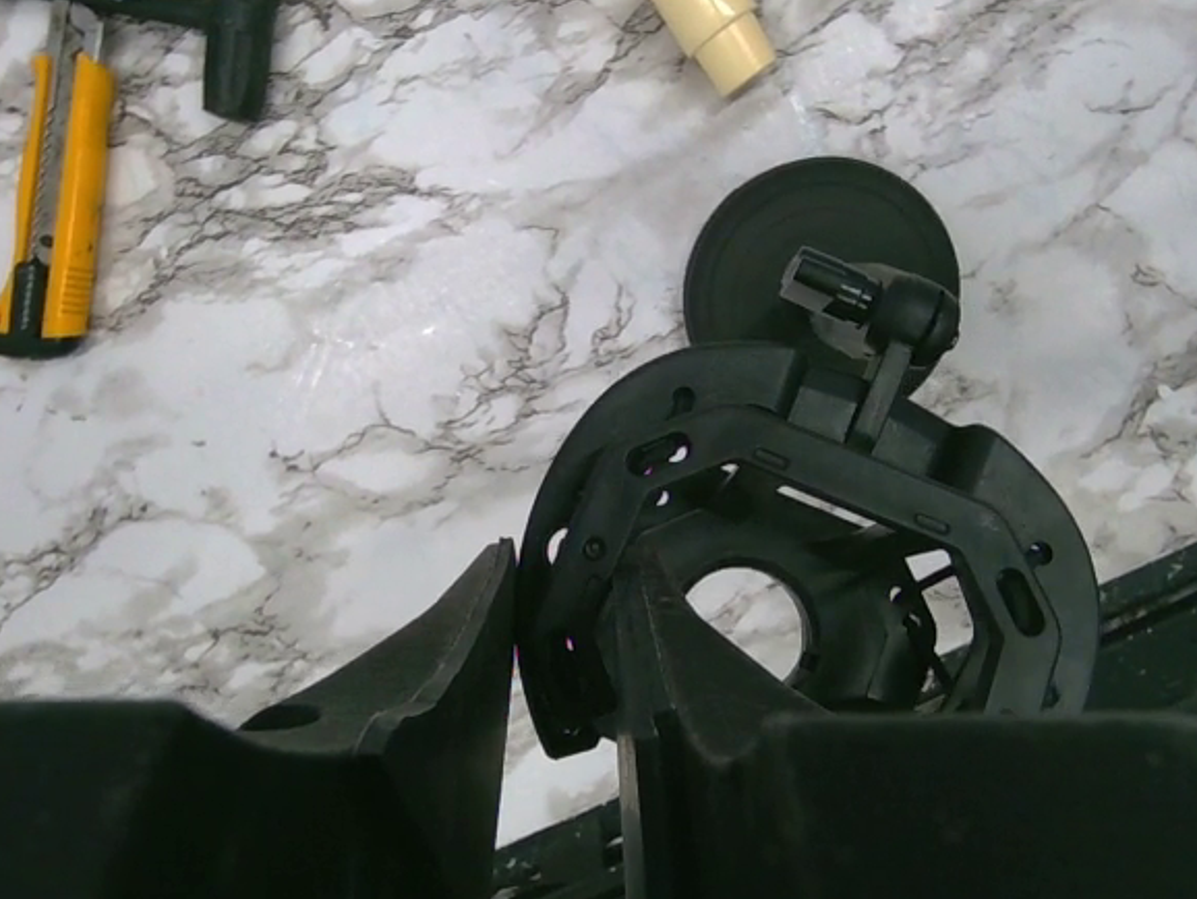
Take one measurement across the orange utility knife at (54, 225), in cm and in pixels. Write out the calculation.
True size ~ 14.0 cm
Endpoints: (28, 358), (97, 14)
Size in the image = sqrt((97 - 28)**2 + (358 - 14)**2) = 351 px
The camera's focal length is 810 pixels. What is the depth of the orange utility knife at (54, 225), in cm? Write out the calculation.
Distance = focal length * true size / size in the image = 810 * 14.0 / 351 = 32.3 cm
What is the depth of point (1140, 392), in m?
0.353
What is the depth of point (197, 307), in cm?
34.6
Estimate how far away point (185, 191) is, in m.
0.336
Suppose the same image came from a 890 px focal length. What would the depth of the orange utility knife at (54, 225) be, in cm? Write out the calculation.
Distance = focal length * true size / size in the image = 890 * 14.0 / 351 = 35.5 cm
